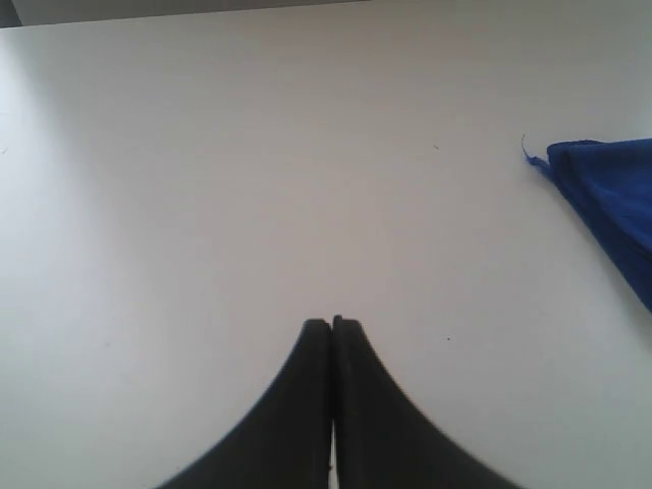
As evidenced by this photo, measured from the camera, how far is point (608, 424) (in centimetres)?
21.9

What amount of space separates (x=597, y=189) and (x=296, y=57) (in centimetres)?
33.4

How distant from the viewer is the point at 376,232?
12.59 inches

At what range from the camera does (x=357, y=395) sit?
0.272 ft

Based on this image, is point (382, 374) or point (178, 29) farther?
point (178, 29)

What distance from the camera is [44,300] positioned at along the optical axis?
29.0 cm

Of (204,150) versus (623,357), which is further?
(204,150)

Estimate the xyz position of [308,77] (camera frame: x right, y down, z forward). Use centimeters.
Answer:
(-1.6, -14.3, 49.8)

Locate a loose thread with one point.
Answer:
(527, 152)

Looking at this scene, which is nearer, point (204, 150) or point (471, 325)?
point (471, 325)

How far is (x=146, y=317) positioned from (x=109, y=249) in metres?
0.068

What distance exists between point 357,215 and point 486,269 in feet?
0.292

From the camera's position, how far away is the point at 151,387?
0.798 ft

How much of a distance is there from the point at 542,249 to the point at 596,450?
12.2 cm

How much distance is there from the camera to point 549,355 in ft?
0.811

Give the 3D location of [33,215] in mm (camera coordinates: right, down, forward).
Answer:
(-201, -4, 350)

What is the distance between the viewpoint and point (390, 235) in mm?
317

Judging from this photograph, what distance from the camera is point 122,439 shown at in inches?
8.82
